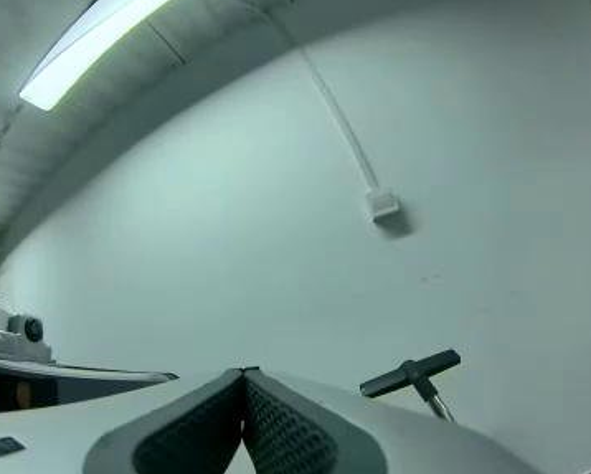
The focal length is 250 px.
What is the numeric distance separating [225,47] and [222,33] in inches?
4.34

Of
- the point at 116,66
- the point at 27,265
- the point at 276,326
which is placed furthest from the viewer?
the point at 27,265

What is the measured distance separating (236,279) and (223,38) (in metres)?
1.348

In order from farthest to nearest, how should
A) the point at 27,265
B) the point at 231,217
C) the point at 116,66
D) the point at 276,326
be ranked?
the point at 27,265 > the point at 116,66 > the point at 231,217 > the point at 276,326

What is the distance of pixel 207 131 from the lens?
1.054 meters

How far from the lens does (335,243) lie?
83.0cm

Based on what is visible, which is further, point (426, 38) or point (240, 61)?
point (240, 61)

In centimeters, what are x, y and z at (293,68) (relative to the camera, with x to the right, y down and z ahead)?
(1.3, -75.5, 100.5)

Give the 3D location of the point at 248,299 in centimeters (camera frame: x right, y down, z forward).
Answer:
(-16.4, 22.6, 86.4)

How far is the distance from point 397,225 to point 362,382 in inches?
19.85

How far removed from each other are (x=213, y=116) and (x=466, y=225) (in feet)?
3.639

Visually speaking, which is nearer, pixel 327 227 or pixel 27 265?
pixel 327 227

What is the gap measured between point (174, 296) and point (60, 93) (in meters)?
1.092

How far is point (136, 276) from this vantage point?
100.8 centimetres

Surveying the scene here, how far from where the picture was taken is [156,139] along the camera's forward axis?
113.9 cm

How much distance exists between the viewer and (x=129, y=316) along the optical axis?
38.61 inches

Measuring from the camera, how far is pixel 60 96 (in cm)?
73.7

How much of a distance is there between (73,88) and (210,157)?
3.629 feet

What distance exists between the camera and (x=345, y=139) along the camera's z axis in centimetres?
88.8

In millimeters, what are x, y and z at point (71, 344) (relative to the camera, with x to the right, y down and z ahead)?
(-1314, 665, 1053)

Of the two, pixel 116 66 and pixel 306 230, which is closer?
pixel 306 230

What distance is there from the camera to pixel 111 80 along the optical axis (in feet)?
3.601

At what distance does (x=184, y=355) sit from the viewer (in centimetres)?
88.1
